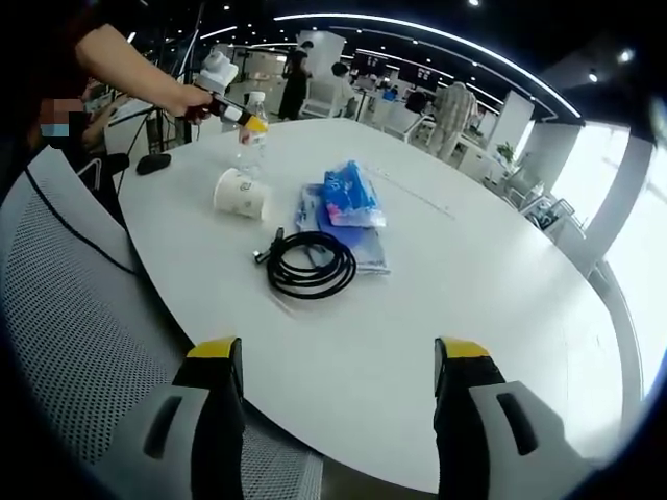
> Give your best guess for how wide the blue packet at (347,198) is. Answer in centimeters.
8.8 centimeters.
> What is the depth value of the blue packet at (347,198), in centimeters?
36.2 centimeters.
